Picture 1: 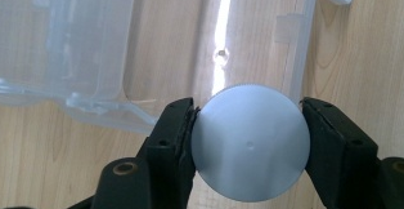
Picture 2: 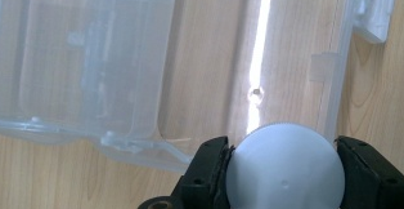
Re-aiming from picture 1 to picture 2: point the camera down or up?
Up
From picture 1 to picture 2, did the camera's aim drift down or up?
Up
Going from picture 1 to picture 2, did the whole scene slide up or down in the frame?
Down
